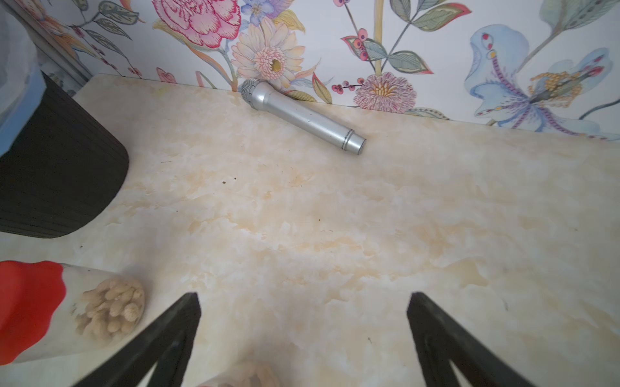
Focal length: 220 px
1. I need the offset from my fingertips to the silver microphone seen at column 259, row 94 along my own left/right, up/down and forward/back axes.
It's 3.0 in to the left, 2.1 in up and 12.7 in forward.
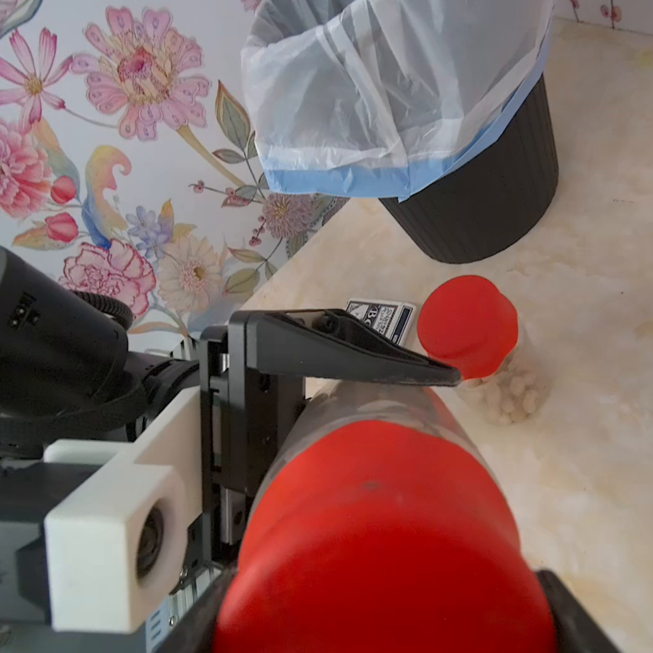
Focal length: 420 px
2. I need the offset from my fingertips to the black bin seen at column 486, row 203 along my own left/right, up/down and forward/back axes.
It's 3.9 in to the right, 1.3 in up and 14.7 in forward.
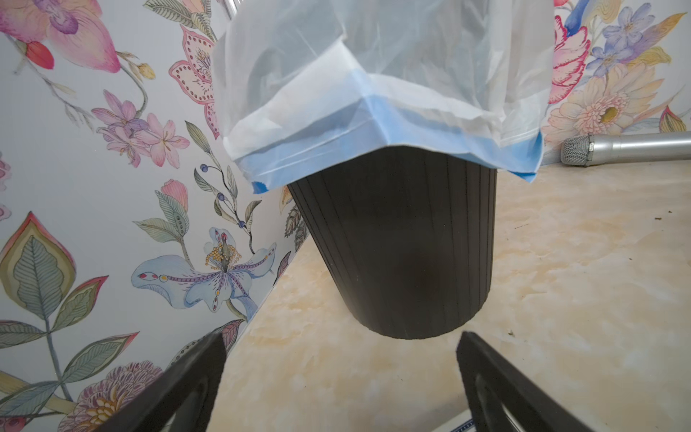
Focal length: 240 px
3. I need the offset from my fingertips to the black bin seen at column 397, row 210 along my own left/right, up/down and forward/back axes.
It's 1.5 in to the right, 0.5 in up and 3.3 in forward.
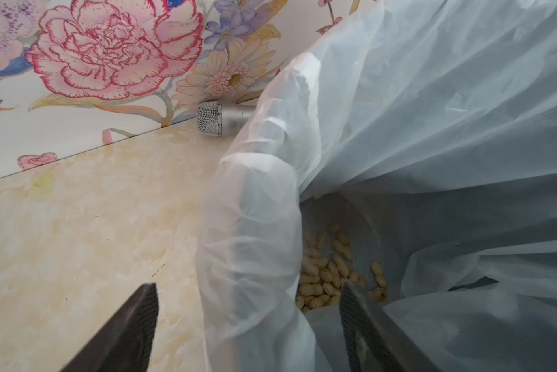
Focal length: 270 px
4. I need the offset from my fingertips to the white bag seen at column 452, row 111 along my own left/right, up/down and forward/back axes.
It's 5.2 in to the right, 1.2 in up and 4.1 in forward.
